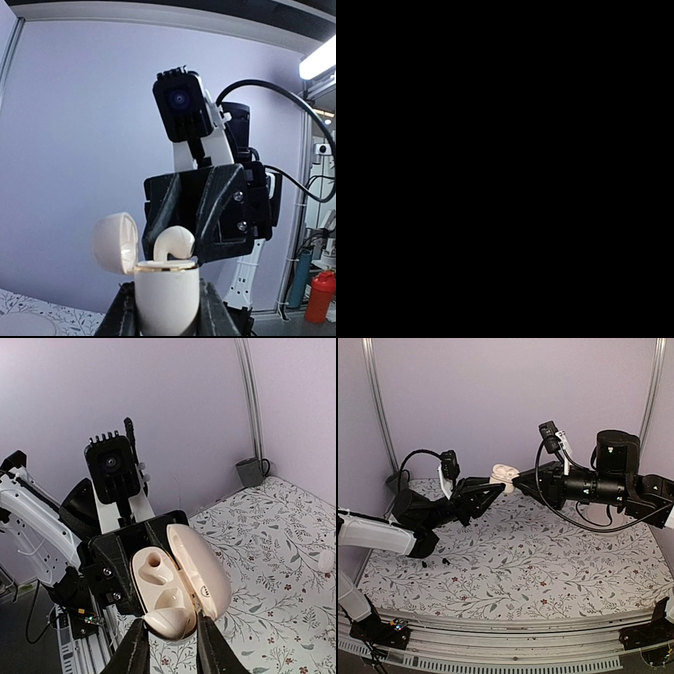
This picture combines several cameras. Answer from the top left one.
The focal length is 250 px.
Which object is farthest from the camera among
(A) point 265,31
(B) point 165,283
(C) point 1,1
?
(A) point 265,31

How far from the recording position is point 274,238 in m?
0.745

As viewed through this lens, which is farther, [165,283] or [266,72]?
[266,72]

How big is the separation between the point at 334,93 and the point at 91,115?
28.17 inches

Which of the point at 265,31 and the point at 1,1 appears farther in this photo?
the point at 265,31

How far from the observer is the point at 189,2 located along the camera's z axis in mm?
2046

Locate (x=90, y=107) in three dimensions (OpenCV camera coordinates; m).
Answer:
(-0.233, -0.181, 0.731)

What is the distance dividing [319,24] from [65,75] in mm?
2534

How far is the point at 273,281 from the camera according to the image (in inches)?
29.11

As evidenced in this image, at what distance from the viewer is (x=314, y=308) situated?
2.093 ft

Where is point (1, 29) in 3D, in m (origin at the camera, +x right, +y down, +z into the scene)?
(-0.558, -0.462, 0.637)

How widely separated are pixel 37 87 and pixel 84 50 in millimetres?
194

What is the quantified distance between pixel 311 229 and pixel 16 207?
95.1 cm

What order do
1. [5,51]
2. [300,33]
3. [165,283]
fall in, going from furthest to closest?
[300,33], [5,51], [165,283]

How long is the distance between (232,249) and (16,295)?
0.773 metres

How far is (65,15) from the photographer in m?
1.775

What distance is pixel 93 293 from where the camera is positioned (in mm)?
705

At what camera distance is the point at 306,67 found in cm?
60.3

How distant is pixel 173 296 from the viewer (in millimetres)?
70

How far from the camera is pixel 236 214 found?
0.174 metres

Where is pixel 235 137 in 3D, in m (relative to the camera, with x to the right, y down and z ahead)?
(0.070, -0.031, 0.256)

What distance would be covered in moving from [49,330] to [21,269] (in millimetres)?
305

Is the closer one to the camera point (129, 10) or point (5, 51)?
point (5, 51)
